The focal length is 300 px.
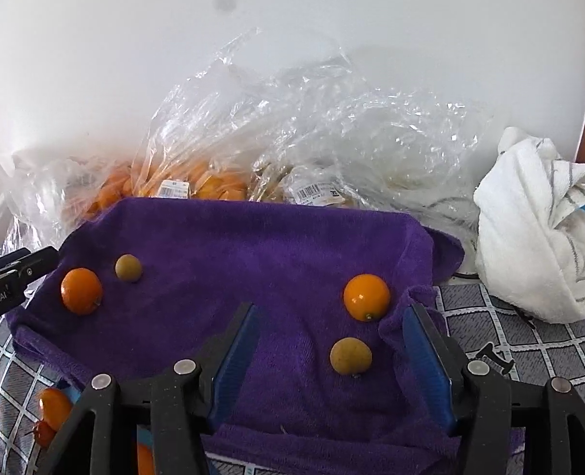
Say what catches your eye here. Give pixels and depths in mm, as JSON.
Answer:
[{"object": "wall", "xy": [536, 48], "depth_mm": 252}]

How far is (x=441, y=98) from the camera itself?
33.2cm

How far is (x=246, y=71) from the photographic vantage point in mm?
335

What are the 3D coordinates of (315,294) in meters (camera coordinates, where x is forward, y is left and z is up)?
(0.233, -0.017, -0.045)

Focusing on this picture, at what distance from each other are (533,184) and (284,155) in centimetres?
26.6

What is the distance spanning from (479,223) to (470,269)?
5.1 cm

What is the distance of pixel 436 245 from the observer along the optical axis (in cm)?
24.6

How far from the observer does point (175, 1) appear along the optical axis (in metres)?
0.293

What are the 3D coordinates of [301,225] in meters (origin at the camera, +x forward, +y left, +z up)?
(0.280, -0.008, 0.012)

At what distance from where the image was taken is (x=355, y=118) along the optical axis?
0.308 metres

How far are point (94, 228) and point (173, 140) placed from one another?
160 millimetres

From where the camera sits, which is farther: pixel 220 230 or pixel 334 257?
pixel 220 230

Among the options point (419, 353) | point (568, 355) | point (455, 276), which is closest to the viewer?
point (419, 353)

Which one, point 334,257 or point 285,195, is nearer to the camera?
point 334,257

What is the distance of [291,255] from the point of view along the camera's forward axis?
0.273 meters

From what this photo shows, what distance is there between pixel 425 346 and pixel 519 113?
43.1 cm

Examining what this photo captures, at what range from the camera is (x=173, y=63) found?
1.143 ft

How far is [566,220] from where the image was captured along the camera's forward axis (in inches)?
7.34
